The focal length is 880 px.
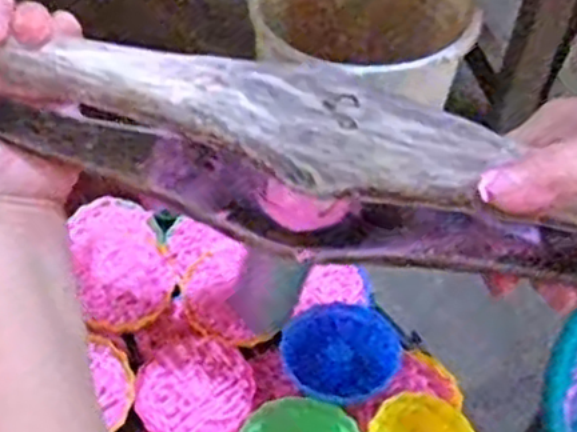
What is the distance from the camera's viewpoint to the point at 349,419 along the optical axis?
44.8cm

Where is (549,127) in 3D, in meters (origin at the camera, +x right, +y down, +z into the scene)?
(0.110, -0.037, 0.396)

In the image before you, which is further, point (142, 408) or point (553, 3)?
point (553, 3)

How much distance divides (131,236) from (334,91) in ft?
0.597

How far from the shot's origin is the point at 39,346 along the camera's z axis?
0.339 m

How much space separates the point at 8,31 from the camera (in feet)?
1.140

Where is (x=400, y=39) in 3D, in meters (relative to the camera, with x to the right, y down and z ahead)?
(0.125, -0.201, 1.046)

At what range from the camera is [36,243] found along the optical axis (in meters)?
0.374

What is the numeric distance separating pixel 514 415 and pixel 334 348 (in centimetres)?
54.2

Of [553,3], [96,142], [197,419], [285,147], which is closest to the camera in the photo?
[285,147]

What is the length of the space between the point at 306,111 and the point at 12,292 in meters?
0.139

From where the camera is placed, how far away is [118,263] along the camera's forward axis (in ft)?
1.580

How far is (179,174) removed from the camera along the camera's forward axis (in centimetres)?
38.7

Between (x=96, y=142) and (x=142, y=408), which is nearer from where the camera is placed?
(x=96, y=142)

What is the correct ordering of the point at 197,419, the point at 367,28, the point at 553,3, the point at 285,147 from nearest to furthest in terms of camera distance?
the point at 285,147 → the point at 197,419 → the point at 553,3 → the point at 367,28

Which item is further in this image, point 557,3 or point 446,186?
point 557,3

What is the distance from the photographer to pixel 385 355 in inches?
18.60

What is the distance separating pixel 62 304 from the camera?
1.196 feet

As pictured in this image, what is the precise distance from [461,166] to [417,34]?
72.0 cm

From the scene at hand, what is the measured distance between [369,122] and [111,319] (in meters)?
0.193

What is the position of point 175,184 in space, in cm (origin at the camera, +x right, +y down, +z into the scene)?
(-4.9, -1.4, 38.4)

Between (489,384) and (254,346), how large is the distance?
1.789 ft

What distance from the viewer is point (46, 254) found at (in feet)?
1.227
